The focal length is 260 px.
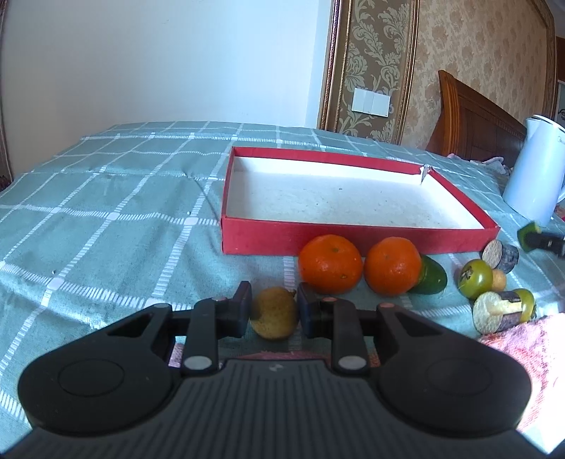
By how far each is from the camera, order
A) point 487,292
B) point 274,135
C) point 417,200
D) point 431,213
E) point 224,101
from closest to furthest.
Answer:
point 487,292 < point 431,213 < point 417,200 < point 274,135 < point 224,101

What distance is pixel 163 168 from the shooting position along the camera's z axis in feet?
1.126

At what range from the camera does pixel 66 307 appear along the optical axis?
0.129 metres

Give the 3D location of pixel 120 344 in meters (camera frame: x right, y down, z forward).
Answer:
(-0.045, 0.035, 0.061)

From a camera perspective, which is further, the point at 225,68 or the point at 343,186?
the point at 225,68

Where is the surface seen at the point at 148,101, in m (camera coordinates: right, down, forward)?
(-0.417, -0.401, 0.729)

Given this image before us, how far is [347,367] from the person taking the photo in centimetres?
5.9

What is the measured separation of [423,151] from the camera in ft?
2.157

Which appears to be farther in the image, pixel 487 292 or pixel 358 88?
pixel 358 88

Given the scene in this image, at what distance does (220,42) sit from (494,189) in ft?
3.005

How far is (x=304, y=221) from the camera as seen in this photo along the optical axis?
0.836ft

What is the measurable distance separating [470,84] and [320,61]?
3.180ft

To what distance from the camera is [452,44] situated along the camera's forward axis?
2.772ft

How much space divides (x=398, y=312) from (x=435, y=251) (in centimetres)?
17.9

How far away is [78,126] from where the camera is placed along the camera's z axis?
26.72 inches

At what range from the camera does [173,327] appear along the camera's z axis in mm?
88

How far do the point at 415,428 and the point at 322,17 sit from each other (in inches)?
39.55

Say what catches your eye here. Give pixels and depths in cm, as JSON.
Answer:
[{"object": "shallow red tray", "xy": [272, 238], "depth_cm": 19.4}, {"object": "small tan-yellow round fruit", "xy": [274, 313], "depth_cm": 12.5}, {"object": "dark green oval fruit", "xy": [430, 276], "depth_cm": 16.7}]
